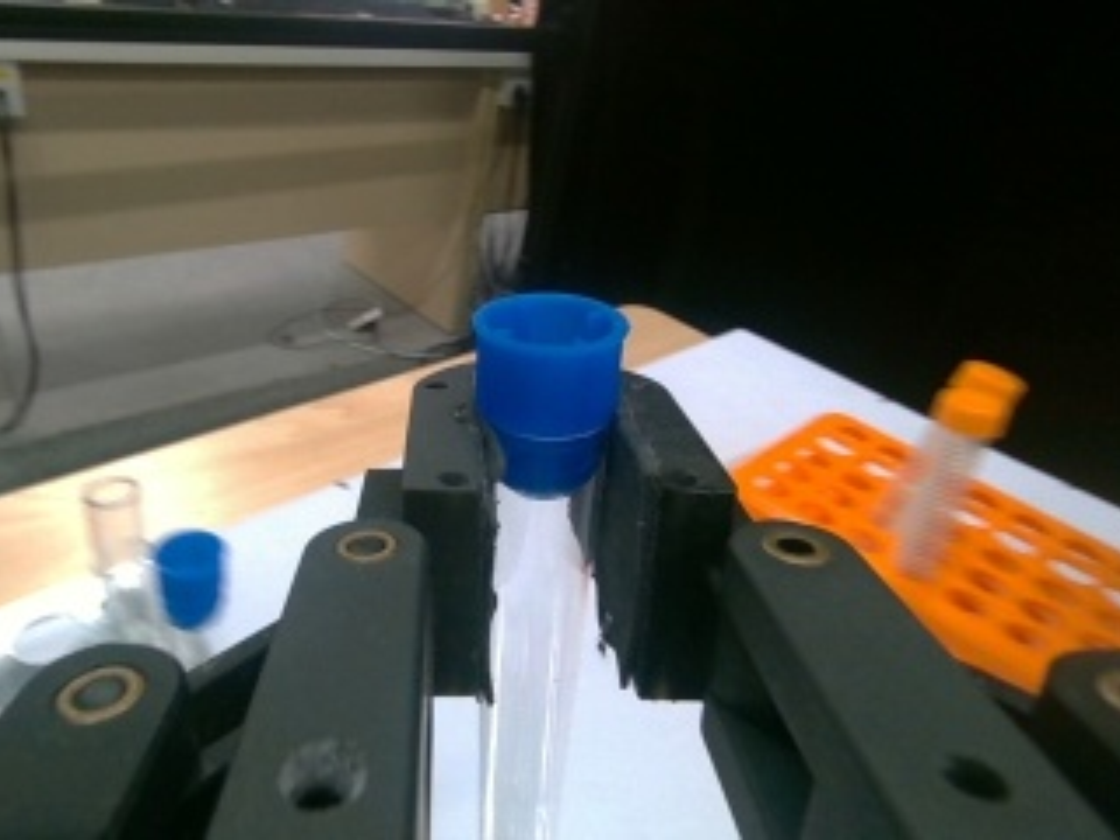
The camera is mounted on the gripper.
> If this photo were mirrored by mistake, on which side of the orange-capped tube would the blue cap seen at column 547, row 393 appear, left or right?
right
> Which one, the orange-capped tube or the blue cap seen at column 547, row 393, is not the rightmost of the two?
the blue cap
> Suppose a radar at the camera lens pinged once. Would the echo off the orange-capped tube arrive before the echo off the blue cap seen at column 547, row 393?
no
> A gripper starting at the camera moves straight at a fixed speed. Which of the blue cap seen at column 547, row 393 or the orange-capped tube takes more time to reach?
the orange-capped tube
